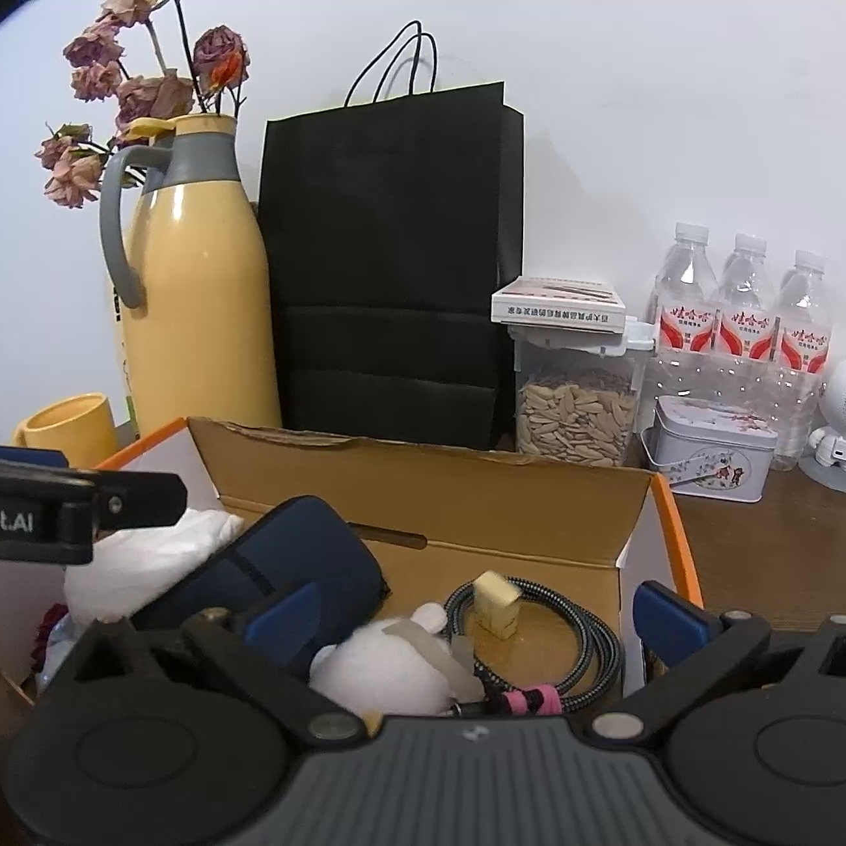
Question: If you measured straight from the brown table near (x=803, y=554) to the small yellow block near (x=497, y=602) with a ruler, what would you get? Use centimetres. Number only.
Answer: 25.2

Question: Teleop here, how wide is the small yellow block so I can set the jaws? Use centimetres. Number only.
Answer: 2.6

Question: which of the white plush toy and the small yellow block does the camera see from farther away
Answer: small yellow block

